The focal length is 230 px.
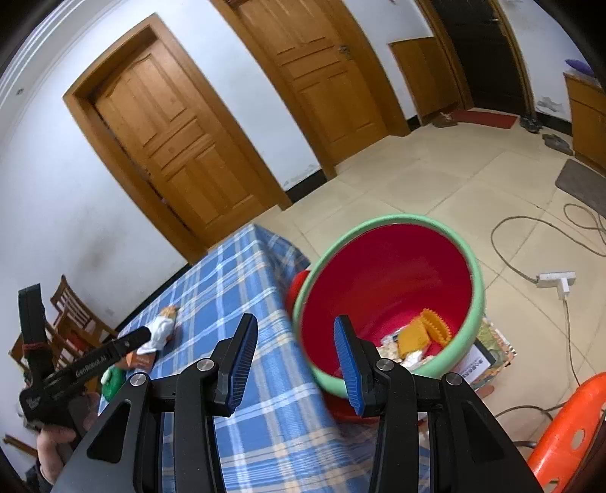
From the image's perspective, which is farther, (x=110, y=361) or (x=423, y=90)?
(x=423, y=90)

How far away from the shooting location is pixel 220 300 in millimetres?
360

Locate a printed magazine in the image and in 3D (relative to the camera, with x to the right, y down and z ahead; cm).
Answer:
(488, 357), at (34.7, 17.7, 29.2)

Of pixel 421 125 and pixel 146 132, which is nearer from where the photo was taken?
pixel 146 132

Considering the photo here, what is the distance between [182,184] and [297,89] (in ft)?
4.120

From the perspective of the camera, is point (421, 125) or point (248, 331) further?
point (421, 125)

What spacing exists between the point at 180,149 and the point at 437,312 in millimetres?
1974

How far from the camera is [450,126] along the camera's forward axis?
151.7cm

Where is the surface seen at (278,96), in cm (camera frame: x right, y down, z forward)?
(-13.6, -116.4, 138.8)

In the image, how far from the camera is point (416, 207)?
1096 mm

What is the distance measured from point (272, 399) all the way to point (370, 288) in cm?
25.9

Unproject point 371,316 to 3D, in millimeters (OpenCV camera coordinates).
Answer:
(138, 108, 419)

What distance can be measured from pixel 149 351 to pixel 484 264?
102.6 cm

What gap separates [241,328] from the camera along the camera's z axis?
0.103m

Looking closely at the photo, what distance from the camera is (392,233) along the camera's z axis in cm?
32.2

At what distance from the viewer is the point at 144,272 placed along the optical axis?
1738 mm

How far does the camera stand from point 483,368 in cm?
28.5

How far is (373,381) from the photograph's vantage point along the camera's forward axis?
0.240ft
